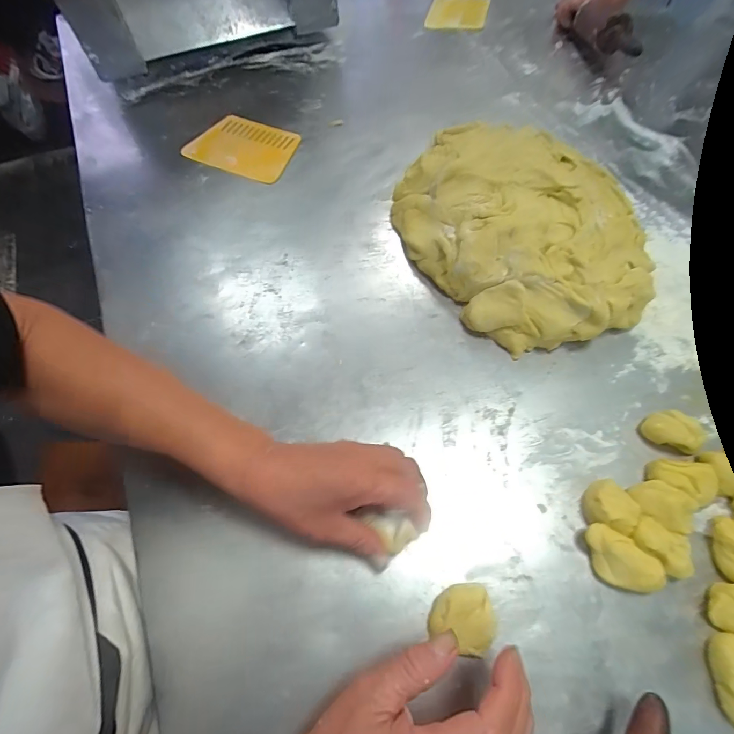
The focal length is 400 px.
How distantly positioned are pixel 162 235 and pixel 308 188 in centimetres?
21.3

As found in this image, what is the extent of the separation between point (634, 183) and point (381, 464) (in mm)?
574

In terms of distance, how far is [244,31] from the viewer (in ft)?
2.57

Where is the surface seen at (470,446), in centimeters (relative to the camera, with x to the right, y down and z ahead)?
(10.1, 7.7, 38.7)

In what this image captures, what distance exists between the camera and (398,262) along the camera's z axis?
1.641 ft

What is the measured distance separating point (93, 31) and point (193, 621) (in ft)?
2.76

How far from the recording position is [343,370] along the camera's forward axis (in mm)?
424

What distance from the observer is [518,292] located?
425mm

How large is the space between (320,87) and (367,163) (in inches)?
8.76

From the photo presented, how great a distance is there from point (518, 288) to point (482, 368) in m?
0.09

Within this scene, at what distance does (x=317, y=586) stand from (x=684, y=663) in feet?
0.95

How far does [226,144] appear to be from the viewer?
61.9 centimetres

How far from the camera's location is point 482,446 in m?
0.39

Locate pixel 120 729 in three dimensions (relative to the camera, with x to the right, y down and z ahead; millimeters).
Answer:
(-178, 263, 288)

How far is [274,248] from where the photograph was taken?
52.4 cm

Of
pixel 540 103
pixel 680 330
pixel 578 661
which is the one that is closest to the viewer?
pixel 578 661

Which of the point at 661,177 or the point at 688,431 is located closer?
the point at 688,431

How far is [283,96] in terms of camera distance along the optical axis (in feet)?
2.34

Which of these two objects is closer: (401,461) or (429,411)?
(401,461)

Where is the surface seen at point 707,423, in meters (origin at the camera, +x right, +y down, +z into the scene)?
(0.341, 0.057, 0.397)

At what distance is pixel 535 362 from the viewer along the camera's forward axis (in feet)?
1.42

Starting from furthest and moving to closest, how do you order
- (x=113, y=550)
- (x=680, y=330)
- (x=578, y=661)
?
(x=680, y=330) > (x=113, y=550) > (x=578, y=661)
